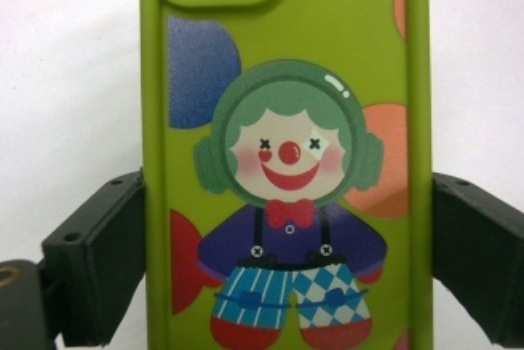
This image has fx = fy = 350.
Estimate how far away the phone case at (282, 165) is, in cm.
8.4
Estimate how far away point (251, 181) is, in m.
0.08
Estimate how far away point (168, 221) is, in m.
0.08
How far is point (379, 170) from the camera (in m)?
0.08
